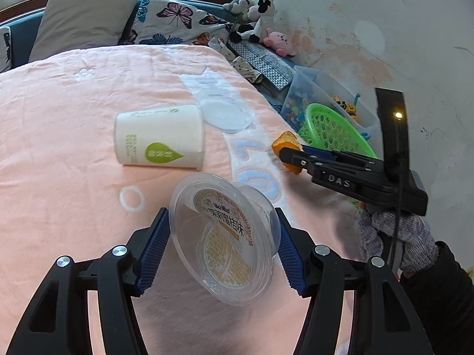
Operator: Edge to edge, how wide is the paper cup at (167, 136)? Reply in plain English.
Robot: The paper cup at (167, 136) is roughly 2.2 in across.
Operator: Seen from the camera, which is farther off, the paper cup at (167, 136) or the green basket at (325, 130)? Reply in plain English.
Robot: Between the paper cup at (167, 136) and the green basket at (325, 130), the greater distance from the camera belongs to the green basket.
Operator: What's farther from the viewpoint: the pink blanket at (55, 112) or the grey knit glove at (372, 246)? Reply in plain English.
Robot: Between the pink blanket at (55, 112) and the grey knit glove at (372, 246), the object deeper in the scene is the pink blanket.
